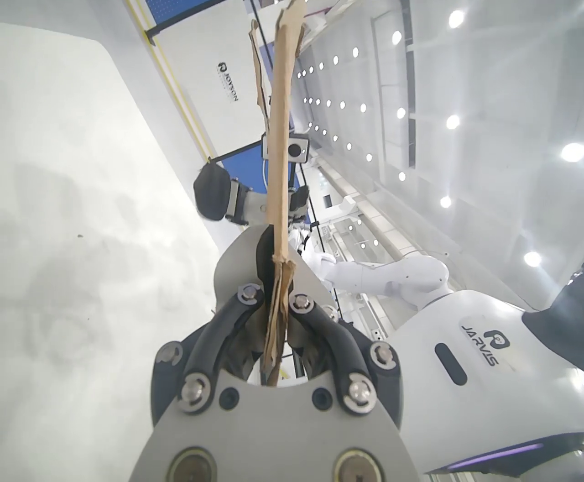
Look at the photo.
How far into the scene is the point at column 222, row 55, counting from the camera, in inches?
roughly 89.8 inches

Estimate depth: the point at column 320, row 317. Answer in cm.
roughly 8.0 centimeters

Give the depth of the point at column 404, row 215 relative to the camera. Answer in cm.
roughly 511.3 centimeters

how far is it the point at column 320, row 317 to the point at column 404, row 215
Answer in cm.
roughly 588.1 centimeters

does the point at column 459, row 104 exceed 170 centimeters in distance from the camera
yes

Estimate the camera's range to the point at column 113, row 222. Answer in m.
roughly 0.332 meters

